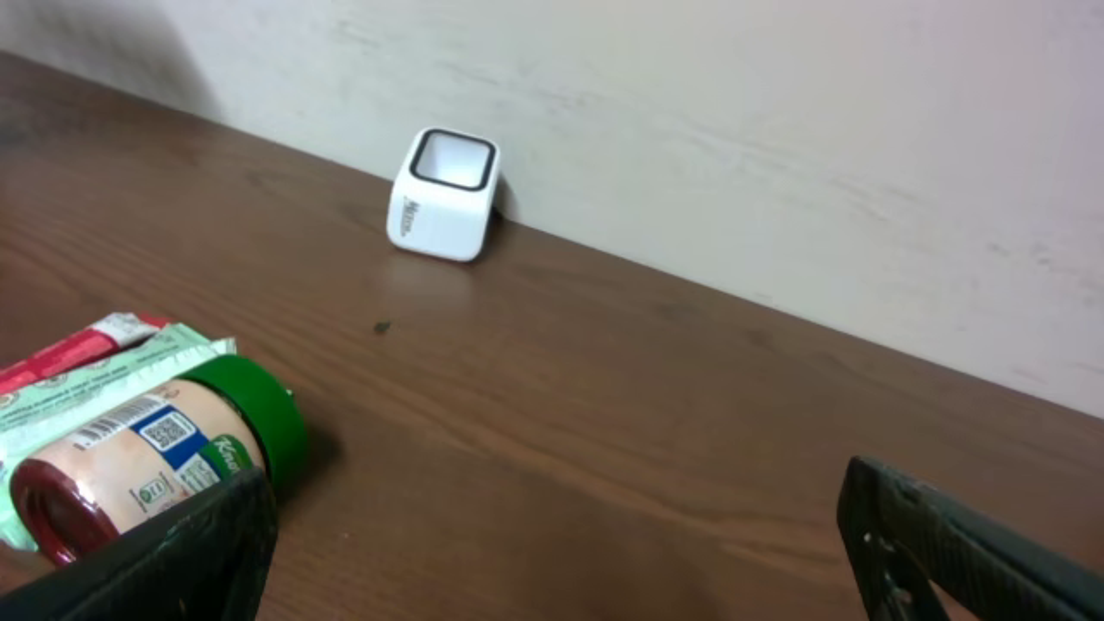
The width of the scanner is 8.4 cm.
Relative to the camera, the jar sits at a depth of 20.2 cm.
